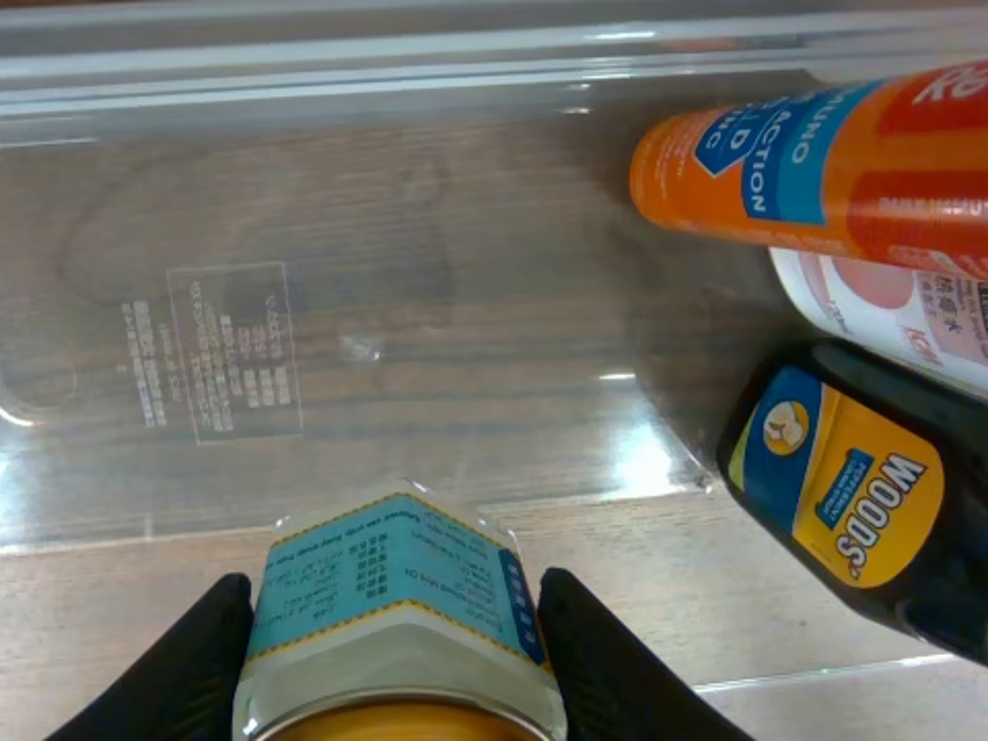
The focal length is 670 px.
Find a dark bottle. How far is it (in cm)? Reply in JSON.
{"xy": [898, 480], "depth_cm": 13.7}
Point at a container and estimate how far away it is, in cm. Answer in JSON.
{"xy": [394, 630], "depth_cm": 7.2}
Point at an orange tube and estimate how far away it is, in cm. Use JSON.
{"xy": [888, 171], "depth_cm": 8.8}
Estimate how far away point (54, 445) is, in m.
0.184
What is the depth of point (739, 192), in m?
0.121
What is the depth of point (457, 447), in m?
0.194
